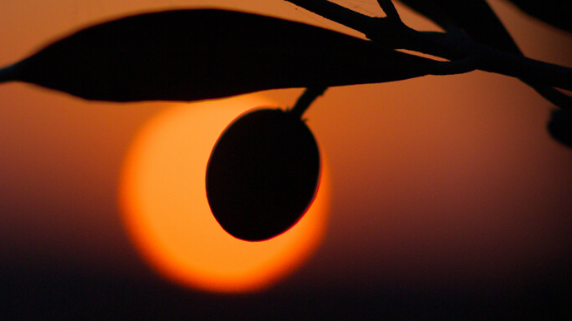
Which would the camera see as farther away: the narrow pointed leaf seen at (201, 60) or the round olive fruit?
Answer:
The round olive fruit.
